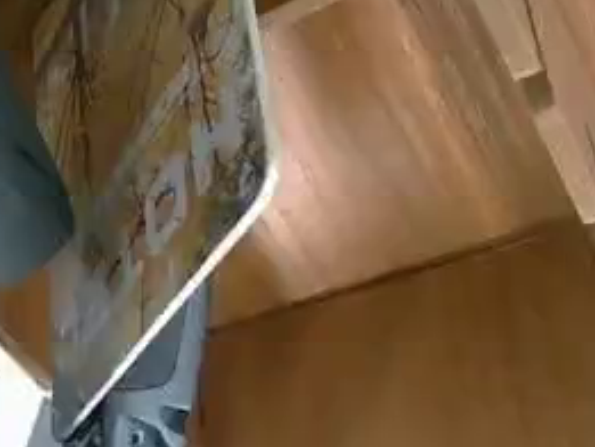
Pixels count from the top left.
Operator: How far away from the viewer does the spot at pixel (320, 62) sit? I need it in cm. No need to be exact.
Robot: about 21 cm
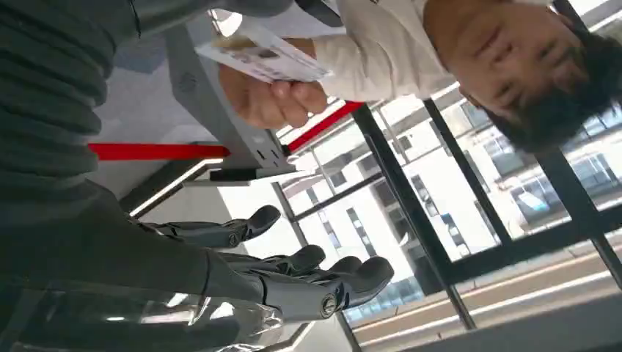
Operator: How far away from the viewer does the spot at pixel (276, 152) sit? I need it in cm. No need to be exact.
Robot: about 124 cm
